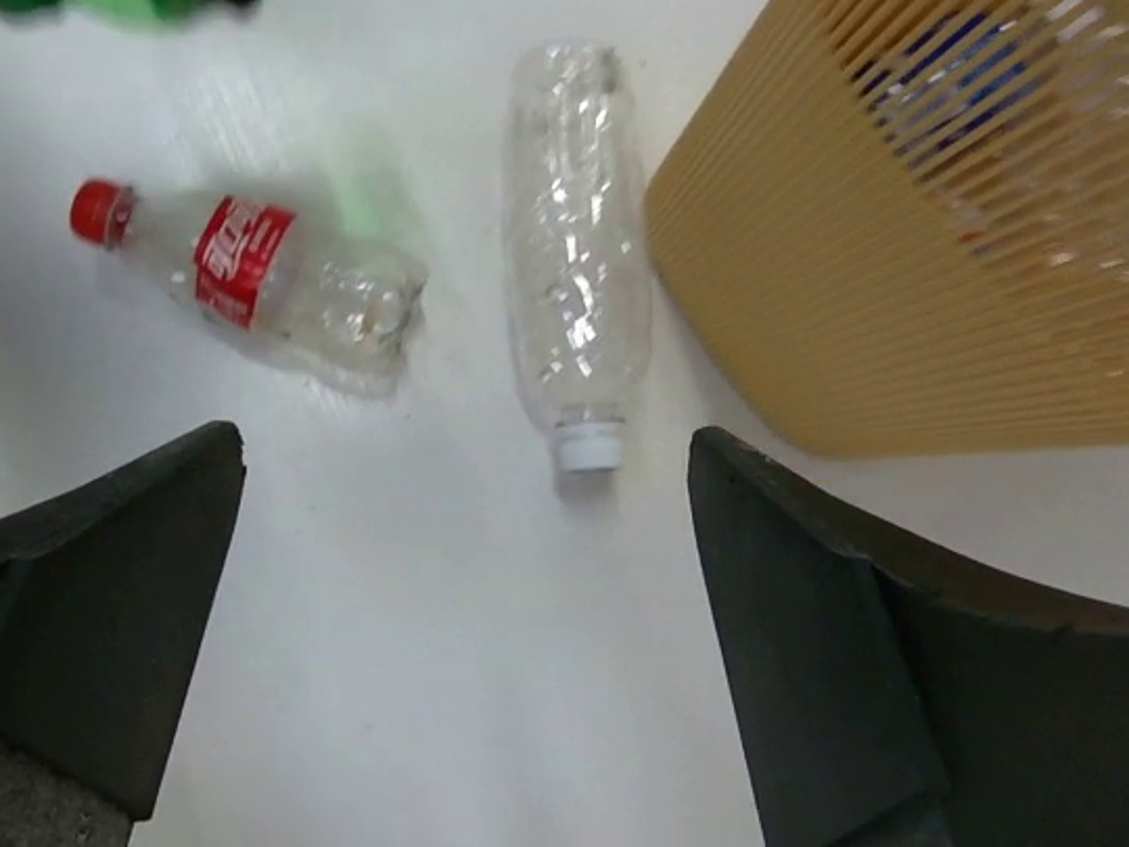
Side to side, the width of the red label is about 3.1 cm.
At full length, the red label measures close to 4.9 cm.
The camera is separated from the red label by 35.1 cm.
